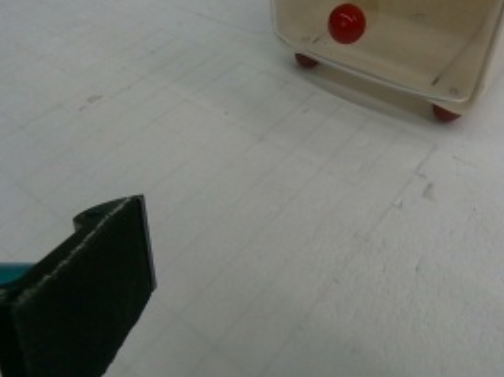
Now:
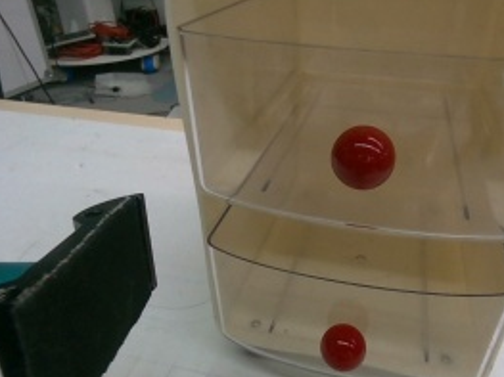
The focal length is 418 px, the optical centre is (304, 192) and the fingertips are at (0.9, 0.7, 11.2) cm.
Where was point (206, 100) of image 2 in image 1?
out of view
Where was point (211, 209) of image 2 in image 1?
out of view
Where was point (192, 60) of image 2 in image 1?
out of view
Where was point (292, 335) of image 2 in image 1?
[329, 48]
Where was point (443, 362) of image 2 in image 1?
[450, 92]
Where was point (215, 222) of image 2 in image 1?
out of view
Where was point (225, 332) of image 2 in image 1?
[277, 32]
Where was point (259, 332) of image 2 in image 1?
[306, 42]
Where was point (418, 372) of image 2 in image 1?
[420, 87]
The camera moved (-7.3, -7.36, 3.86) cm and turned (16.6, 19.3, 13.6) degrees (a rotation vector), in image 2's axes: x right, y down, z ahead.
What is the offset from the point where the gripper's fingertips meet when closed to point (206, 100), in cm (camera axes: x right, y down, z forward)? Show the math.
Same point in image 1: out of view, so can't triangulate
Depth ≈ 14.0 cm
Right of the camera = (x − centre x) × depth ÷ focal length = (206 − 304) × 14.0 ÷ 418 = -3.3 cm
Down from the camera = (y − centre y) × depth ÷ focal length = (100 − 192) × 14.0 ÷ 418 = -3.1 cm
From the fingertips = (right, down, depth) − fingertips = (-3.3, -3.1, 14.0) − (0.9, 0.7, 11.2) = (-4.2, -3.8, 2.8) cm
Between the fingers? no
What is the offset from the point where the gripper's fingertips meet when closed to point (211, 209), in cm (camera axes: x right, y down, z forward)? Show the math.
Same point in image 1: out of view, so can't triangulate
Depth ≈ 16.2 cm
Right of the camera = (x − centre x) × depth ÷ focal length = (211 − 304) × 16.2 ÷ 418 = -3.6 cm
Down from the camera = (y − centre y) × depth ÷ focal length = (209 − 192) × 16.2 ÷ 418 = 0.7 cm
From the fingertips = (right, down, depth) − fingertips = (-3.6, 0.7, 16.2) − (0.9, 0.7, 11.2) = (-4.5, 0.0, 5.0) cm
Between the fingers? no
